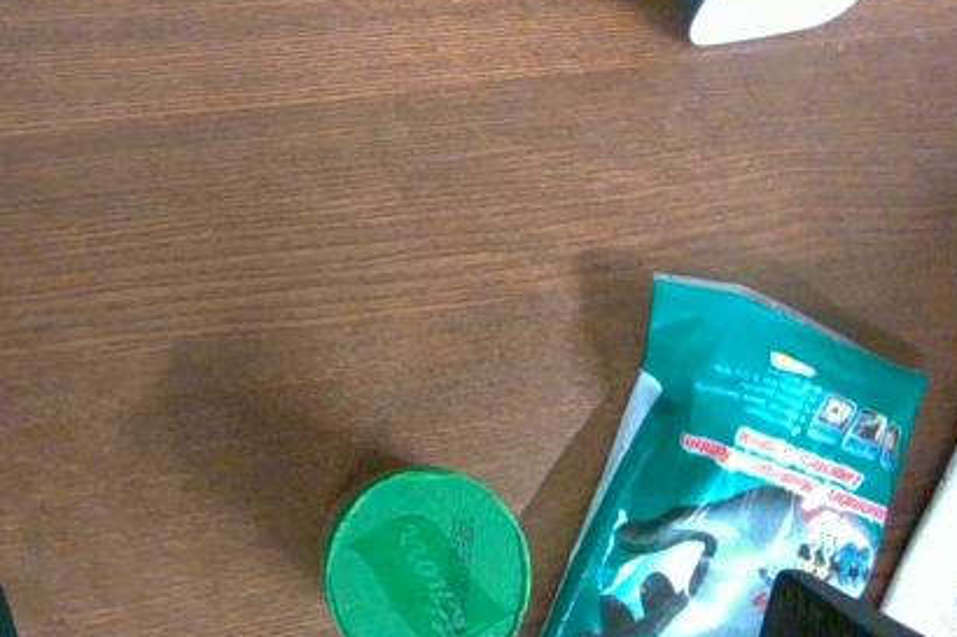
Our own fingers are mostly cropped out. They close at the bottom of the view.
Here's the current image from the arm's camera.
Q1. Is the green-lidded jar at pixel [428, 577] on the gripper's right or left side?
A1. Right.

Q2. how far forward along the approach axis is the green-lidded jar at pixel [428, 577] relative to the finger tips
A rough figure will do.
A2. 5 inches.

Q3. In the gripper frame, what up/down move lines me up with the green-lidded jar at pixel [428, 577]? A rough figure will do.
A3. 4 inches down.

